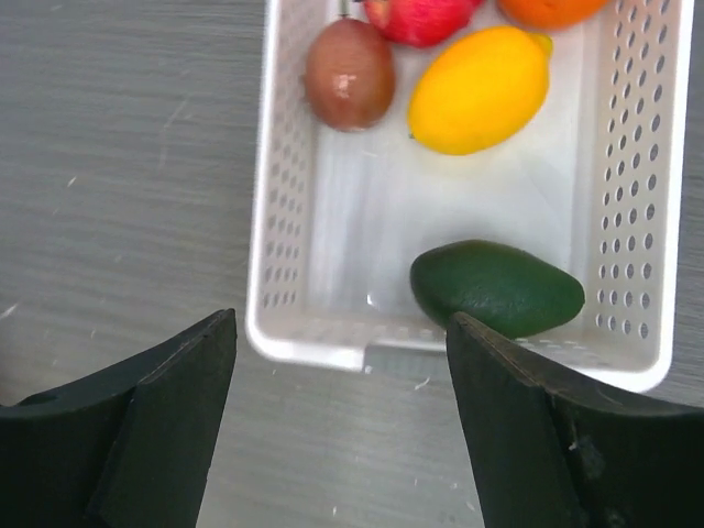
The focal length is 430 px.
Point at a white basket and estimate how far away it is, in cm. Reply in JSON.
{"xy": [274, 165], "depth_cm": 24.3}
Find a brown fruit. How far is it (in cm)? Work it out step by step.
Position in the image: (350, 73)
Endpoints: (305, 66), (394, 82)
Span in pixels = √((394 - 305)² + (82 - 66)²) = 90 px
Actual span ≈ 5.5 cm
Depth = focal length × actual span / span in pixels = 430 × 5.5 / 90 = 26.3 cm
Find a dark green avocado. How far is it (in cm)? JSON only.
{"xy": [497, 289], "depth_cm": 23.2}
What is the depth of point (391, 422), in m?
0.301
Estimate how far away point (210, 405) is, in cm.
12.4
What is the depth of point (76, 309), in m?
0.343
